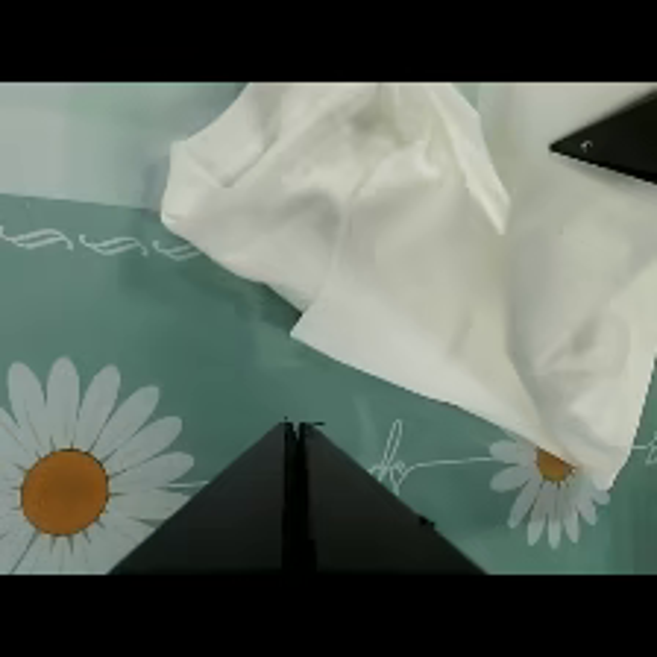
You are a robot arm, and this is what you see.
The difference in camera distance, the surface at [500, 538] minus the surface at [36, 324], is 0.125 m.
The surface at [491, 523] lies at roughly 0.429 m from the camera.
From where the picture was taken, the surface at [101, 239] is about 0.322 m away.
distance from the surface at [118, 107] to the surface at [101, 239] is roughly 0.063 m
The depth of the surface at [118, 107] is 0.328 m.
